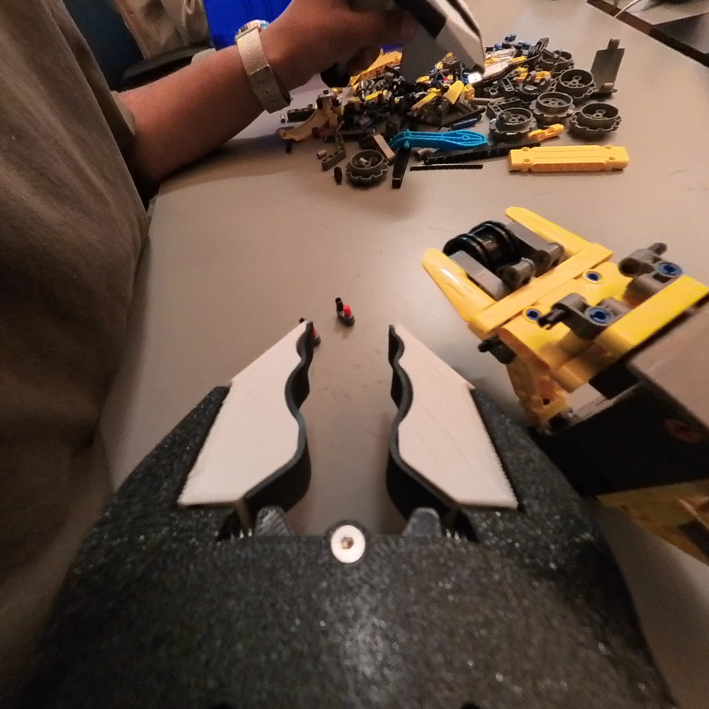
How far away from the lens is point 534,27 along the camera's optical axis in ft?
1.30

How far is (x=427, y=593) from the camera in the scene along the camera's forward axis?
4.6cm

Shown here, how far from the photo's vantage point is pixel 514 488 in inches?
2.56

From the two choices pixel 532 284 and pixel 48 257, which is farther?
pixel 48 257

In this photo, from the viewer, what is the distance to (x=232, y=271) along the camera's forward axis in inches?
9.66

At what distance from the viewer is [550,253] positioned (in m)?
0.12

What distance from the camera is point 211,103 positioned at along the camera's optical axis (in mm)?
294

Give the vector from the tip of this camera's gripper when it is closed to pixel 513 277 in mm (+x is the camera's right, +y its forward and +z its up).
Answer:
(62, -36, 16)

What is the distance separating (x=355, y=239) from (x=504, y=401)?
0.17 meters

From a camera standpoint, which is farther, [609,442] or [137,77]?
[137,77]

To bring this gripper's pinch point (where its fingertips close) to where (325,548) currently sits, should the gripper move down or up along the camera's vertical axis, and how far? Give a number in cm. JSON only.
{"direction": "down", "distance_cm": 4.8}

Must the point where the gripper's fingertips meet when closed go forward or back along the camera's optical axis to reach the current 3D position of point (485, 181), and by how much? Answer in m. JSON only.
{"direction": "forward", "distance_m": 0.109}

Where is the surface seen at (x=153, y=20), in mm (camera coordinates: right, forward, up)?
(-506, 748, 840)

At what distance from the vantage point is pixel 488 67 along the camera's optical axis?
0.32 meters

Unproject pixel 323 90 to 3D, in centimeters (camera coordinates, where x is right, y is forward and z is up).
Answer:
(-3.9, 38.1, 33.8)

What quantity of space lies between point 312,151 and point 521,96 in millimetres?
219

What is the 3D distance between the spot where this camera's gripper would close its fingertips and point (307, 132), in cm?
29.3

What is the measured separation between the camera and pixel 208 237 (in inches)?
10.63

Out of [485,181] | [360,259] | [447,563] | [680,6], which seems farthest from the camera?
[680,6]

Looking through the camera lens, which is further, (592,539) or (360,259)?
(360,259)

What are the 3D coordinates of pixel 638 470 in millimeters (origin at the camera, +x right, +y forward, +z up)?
(86, 90, -35)

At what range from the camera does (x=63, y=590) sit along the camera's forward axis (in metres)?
0.14

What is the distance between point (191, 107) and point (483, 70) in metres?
0.29

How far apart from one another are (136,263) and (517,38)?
0.54 m

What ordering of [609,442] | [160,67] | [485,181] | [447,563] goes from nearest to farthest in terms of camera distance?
[447,563] < [609,442] < [485,181] < [160,67]

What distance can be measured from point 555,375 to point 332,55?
1.126 ft

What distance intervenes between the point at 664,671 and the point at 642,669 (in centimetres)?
13.0
